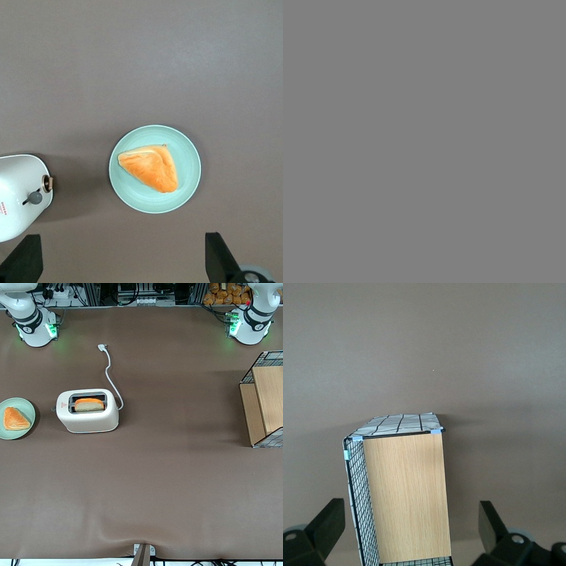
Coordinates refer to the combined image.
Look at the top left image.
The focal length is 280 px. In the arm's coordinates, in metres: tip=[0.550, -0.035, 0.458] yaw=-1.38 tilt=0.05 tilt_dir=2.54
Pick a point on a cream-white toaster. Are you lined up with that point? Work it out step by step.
Cream-white toaster: at (13, 189)
Spot straight below the gripper: (147, 126)
Gap right in the image: about -0.232 m
Gap up in the image: about -0.089 m
Image right, in the arm's axes = (cos(yaw), sin(yaw)) = (cos(-1.38), sin(-1.38)) = (0.190, -0.982)
Image up, in the arm's axes = (-sin(yaw), cos(yaw)) = (0.982, 0.190)
Move = gap right * image right + gap up * image up = -0.232 * (0.190, -0.982) + (-0.089) * (0.982, 0.190) = (-0.131, 0.211) m
Goal = tip + move = (0.550, -0.035) + (-0.131, 0.211) = (0.419, 0.176) m
Length of the move = sqrt((-0.131)^2 + 0.211^2) = 0.248 m
Lined up (within 0.02 m)? 0.248 >= 0.02, so no
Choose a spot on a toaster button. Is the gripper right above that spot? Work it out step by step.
Toaster button: at (34, 197)
Spot straight below the gripper: (147, 126)
Gap right in the image: about -0.203 m
Gap up in the image: about -0.112 m
Image right, in the arm's axes = (cos(yaw), sin(yaw)) = (cos(-1.38), sin(-1.38)) = (0.190, -0.982)
Image up, in the arm's axes = (-sin(yaw), cos(yaw)) = (0.982, 0.190)
Move = gap right * image right + gap up * image up = -0.203 * (0.190, -0.982) + (-0.112) * (0.982, 0.190) = (-0.149, 0.178) m
Goal = tip + move = (0.550, -0.035) + (-0.149, 0.178) = (0.401, 0.143) m
Length of the move = sqrt((-0.149)^2 + 0.178^2) = 0.232 m
Lined up (within 0.02 m)? 0.232 >= 0.02, so no
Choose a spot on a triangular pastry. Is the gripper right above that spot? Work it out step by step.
Triangular pastry: at (149, 166)
Spot straight below the gripper: (147, 126)
Gap right in the image: about 0.004 m
Gap up in the image: about -0.079 m
Image right, in the arm's axes = (cos(yaw), sin(yaw)) = (cos(-1.38), sin(-1.38)) = (0.190, -0.982)
Image up, in the arm's axes = (-sin(yaw), cos(yaw)) = (0.982, 0.190)
Move = gap right * image right + gap up * image up = 0.004 * (0.190, -0.982) + (-0.079) * (0.982, 0.190) = (-0.077, -0.019) m
Goal = tip + move = (0.550, -0.035) + (-0.077, -0.019) = (0.473, -0.054) m
Length of the move = sqrt((-0.077)^2 + (-0.019)^2) = 0.079 m
Lined up (within 0.02 m)? 0.079 >= 0.02, so no
